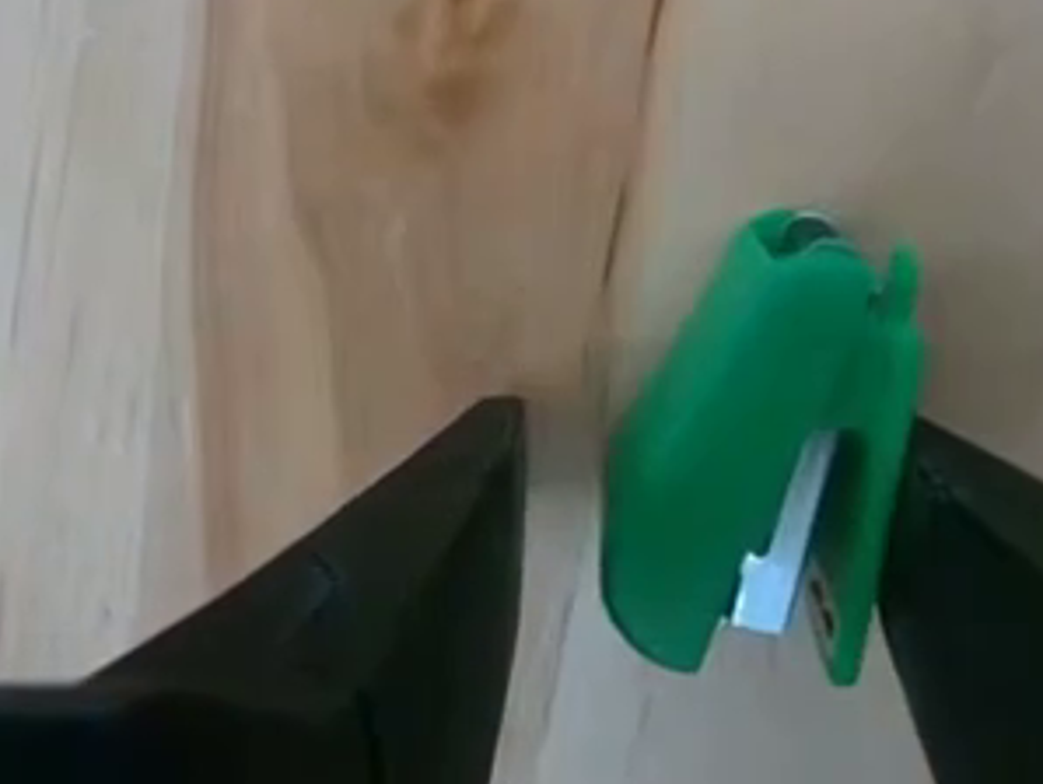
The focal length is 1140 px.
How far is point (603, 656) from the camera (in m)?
0.122
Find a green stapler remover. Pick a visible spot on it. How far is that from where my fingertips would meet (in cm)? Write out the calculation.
Where the fingertips would meet: at (696, 455), depth ~ 11.0 cm
Green stapler remover: at (757, 456), depth ~ 10.0 cm
Forward = object depth - fingertip depth = 10.0 - 11.0 = -1.0 cm
Right of the fingertips ~ 0.5 cm
Down from the fingertips ~ -0.1 cm
Straight-line distance = sqrt(forward**2 + right**2 + down**2) = sqrt((-1.0)**2 + 0.5**2 + (-0.1)**2) = 1.1 cm
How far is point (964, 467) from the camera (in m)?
0.090
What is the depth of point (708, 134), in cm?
10.8
